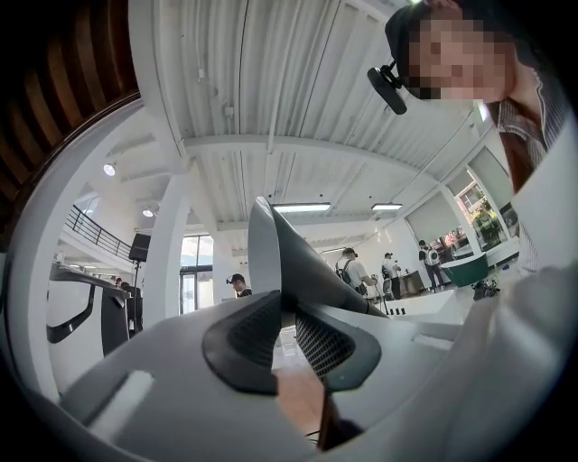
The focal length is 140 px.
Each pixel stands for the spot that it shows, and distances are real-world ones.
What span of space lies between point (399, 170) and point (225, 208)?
11.699 ft

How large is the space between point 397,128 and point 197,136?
111.68 inches

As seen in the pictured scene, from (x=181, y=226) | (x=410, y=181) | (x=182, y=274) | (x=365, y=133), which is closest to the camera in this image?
(x=181, y=226)

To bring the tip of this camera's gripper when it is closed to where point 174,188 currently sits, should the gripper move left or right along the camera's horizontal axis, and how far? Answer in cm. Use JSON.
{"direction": "left", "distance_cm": 126.7}

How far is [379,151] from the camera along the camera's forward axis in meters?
1.889

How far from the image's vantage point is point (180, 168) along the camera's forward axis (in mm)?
1273

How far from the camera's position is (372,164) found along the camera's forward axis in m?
2.148

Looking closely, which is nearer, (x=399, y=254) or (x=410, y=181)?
(x=410, y=181)

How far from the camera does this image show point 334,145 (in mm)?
1661

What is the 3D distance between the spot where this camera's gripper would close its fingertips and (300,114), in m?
1.848

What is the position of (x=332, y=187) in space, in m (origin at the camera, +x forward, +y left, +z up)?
(2.602, -0.900, 0.861)

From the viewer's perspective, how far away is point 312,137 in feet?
5.251

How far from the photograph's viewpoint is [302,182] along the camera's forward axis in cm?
235.0

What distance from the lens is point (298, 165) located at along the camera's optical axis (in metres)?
2.000

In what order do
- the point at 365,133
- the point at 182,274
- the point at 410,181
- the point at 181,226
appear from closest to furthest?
the point at 181,226, the point at 365,133, the point at 410,181, the point at 182,274

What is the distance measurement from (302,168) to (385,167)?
5.593 feet

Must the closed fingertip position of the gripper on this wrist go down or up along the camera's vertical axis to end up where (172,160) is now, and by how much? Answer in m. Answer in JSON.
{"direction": "up", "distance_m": 0.835}

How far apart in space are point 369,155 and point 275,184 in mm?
1632

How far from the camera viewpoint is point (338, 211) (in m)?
3.536

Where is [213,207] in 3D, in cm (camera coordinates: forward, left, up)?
(244.5, 145.0, 42.7)

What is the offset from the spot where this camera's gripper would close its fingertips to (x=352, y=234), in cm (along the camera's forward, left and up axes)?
(505.7, -258.5, -12.0)

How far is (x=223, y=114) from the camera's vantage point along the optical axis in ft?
3.682

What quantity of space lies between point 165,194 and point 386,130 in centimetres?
307.8

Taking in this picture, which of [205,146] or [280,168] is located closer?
[205,146]

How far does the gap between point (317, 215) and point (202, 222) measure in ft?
8.779

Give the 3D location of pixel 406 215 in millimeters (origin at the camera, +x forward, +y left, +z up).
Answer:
(4168, -4473, 554)

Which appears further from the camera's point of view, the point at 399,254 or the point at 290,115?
the point at 399,254
